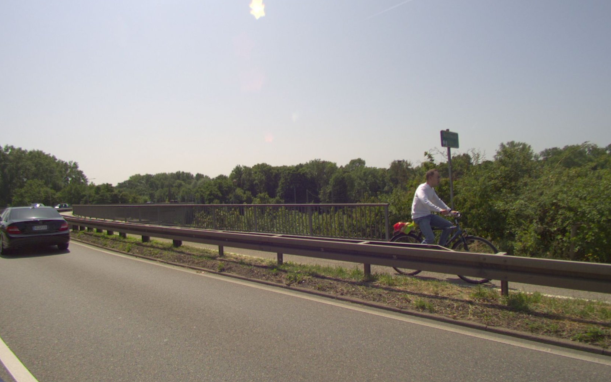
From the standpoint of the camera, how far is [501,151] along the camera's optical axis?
8843mm

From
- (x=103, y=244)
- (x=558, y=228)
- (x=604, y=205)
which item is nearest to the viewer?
(x=604, y=205)

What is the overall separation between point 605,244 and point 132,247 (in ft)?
36.4

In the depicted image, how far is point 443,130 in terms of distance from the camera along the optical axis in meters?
7.96

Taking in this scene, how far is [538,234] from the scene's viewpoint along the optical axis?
6839mm

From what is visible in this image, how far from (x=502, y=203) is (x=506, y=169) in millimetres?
899

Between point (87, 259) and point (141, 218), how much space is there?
338 inches

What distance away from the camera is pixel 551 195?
24.4 ft

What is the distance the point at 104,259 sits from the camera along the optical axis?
32.0 feet

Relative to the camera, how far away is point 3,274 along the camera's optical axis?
7.62m

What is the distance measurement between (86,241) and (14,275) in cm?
543

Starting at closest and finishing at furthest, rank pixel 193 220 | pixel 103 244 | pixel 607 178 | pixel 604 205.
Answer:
pixel 604 205
pixel 607 178
pixel 103 244
pixel 193 220

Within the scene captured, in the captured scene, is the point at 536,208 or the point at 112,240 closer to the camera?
the point at 536,208

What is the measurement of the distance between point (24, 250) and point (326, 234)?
25.8ft

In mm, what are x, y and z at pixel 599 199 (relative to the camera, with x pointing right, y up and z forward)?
(5091, -154, 6755)

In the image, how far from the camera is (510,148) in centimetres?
869

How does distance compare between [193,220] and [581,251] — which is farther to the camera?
[193,220]

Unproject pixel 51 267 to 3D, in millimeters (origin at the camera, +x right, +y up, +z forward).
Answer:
(-6297, -1842, 8751)

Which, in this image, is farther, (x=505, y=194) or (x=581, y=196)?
(x=505, y=194)

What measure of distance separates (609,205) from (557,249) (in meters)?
1.13

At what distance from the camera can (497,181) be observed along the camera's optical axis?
845 centimetres

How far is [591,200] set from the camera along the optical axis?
21.8 feet

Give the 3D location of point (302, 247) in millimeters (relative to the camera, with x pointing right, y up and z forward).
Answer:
(-65, -974, 6536)
